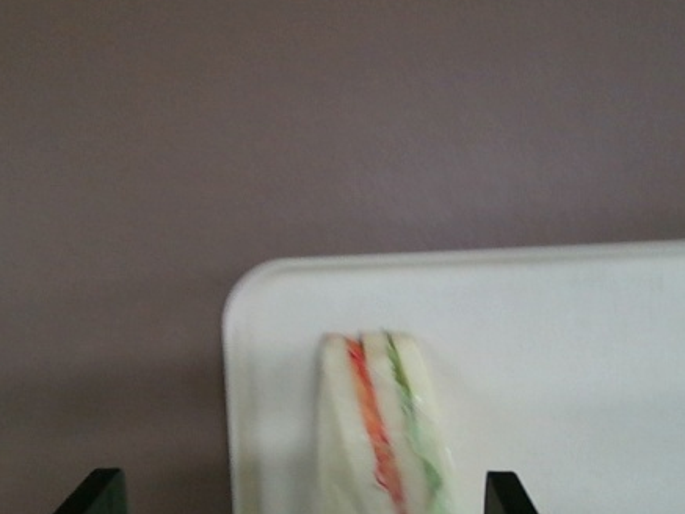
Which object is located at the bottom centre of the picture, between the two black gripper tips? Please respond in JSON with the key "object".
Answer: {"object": "sandwich"}
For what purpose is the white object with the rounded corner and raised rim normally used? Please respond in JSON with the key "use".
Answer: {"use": "holding or carrying items"}
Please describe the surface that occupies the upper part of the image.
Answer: It is a plain, smooth surface of a brownish-grey colour.
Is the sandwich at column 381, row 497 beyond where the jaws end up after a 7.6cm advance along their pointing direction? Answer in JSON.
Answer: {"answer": true}
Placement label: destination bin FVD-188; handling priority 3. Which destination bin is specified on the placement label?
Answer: The destination bin specified on the label is FVD-188.
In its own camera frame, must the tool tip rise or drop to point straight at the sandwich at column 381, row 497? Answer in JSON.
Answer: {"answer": "down"}
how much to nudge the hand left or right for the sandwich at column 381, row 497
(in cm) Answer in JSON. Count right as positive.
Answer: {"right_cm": 2.5}
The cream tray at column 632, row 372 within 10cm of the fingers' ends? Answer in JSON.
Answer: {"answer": false}
